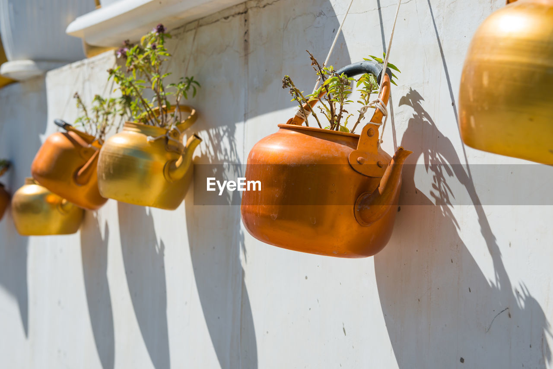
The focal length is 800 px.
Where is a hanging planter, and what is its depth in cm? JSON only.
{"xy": [325, 179], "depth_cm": 97.9}
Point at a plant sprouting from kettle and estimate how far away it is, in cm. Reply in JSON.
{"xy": [336, 94], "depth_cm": 104.6}
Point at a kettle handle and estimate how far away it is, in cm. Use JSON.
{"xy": [353, 72], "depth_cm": 107.4}
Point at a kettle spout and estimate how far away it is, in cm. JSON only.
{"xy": [382, 193], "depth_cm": 97.3}
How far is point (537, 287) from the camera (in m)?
0.952
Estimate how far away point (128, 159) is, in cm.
132.6
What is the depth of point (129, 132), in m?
1.361
